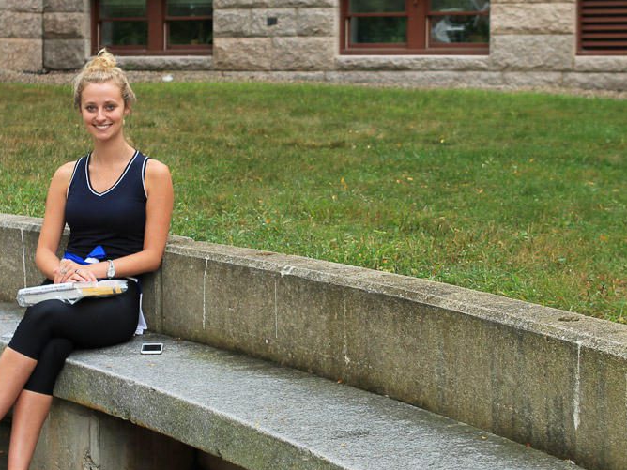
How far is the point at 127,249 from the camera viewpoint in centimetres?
586

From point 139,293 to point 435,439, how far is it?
1898mm

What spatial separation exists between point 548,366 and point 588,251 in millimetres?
2479

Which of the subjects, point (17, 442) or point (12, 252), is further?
point (12, 252)

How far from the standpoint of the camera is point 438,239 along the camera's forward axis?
6.97 meters

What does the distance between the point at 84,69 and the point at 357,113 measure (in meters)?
7.37

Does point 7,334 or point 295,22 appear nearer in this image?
point 7,334

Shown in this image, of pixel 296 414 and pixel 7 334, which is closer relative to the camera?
pixel 296 414

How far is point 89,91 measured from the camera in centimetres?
587

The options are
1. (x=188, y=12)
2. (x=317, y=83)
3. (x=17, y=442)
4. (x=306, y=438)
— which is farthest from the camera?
(x=188, y=12)

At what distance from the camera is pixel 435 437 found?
4.46 m

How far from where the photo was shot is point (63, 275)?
5695 mm

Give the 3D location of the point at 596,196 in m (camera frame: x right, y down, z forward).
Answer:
(1.80, -0.24, 8.38)

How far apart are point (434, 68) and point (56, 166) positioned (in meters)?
11.0

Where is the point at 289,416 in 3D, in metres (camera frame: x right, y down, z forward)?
(-0.09, 0.66, 4.72)

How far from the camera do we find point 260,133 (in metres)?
11.7

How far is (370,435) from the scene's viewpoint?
14.7ft

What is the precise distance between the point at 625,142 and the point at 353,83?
8.40 meters

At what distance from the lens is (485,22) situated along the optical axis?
65.6ft

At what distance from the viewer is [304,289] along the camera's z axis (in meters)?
5.25

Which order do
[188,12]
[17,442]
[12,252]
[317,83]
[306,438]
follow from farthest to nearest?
[188,12]
[317,83]
[12,252]
[17,442]
[306,438]

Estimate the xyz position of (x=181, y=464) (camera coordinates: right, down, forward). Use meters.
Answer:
(-0.61, 1.06, 5.91)

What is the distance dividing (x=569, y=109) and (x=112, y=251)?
8.76m
